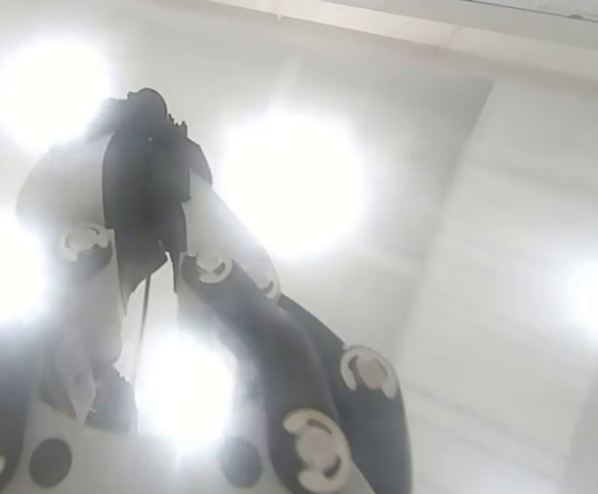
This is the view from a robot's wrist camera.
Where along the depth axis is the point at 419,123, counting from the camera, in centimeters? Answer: About 636.3 centimeters.
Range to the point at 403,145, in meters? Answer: I'd estimate 6.376 meters.
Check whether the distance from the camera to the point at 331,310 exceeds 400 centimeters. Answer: Yes
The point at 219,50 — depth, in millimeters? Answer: I'd estimate 6019 millimeters.
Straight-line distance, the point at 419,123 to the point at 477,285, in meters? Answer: Around 2.093 meters, point to point.
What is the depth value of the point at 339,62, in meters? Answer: It's about 6.197 meters away.
